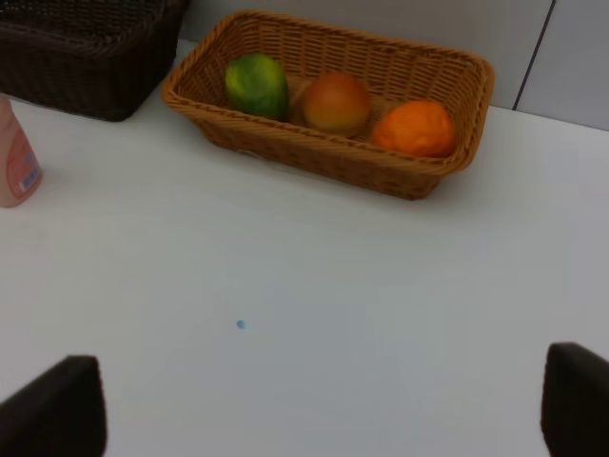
Prompt: Between the pink bottle seen at (14,157) and the fruit basket seen at (328,160), what's the distance? Answer in mm.
Response: 261 mm

Prompt: Relative to the camera, is the spot at pixel (495,396) nearer than the spot at pixel (422,268)? Yes or no?
Response: yes

Prompt: Between the spot at pixel (27,213) and the spot at pixel (495,396), how far is it? Answer in mm.
Response: 401 mm

Prompt: What's the camera depth reading for the pink bottle seen at (14,157)? Answer in mm.
Response: 478 mm

Prompt: Measure the spot at pixel (18,105) to the spot at pixel (407,306), straight line. Answer in mm.
Response: 435 mm

Prompt: What depth would a depth sensor at the camera report for the fruit basket seen at (328,160)? Answer in mm.
Response: 520 mm

